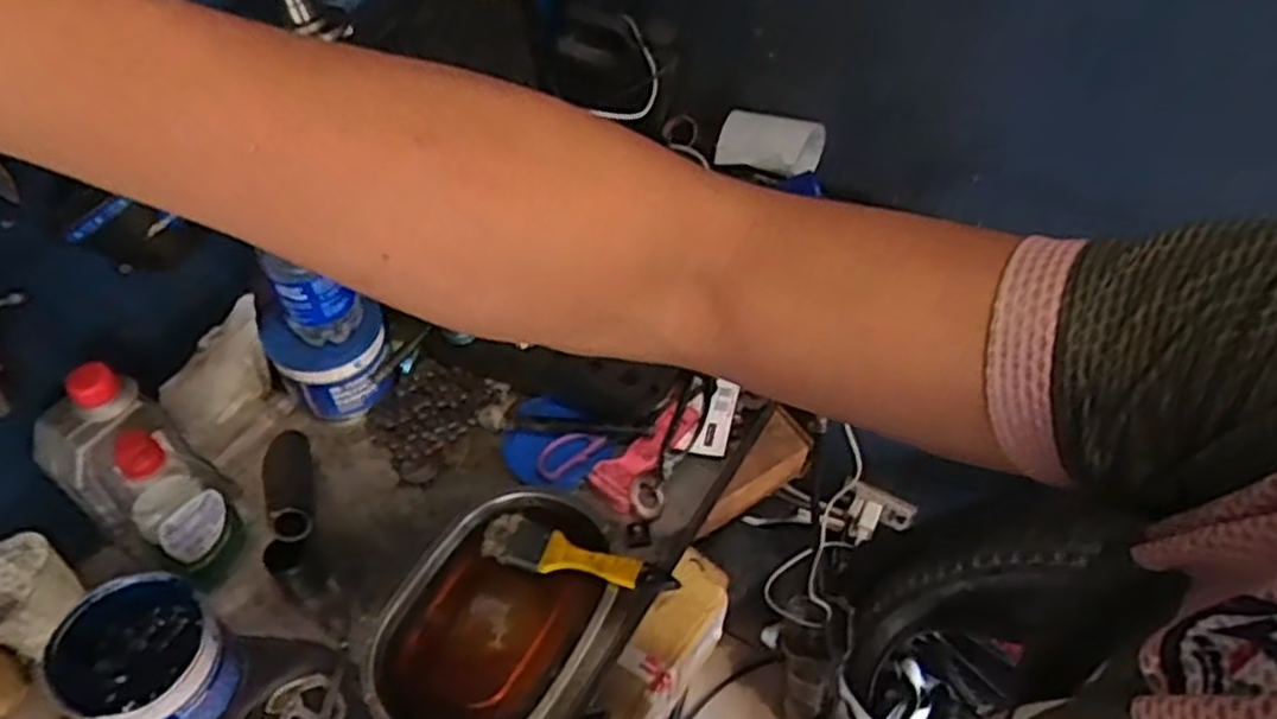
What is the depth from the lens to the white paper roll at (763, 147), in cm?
93.2
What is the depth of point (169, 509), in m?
0.63
